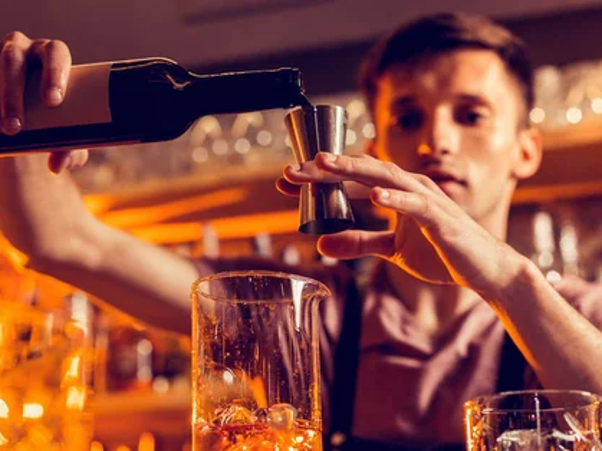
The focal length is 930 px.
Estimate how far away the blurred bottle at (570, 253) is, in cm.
223.6
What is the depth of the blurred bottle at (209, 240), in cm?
237.7
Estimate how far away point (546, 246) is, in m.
2.234
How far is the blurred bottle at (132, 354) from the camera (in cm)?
247.7
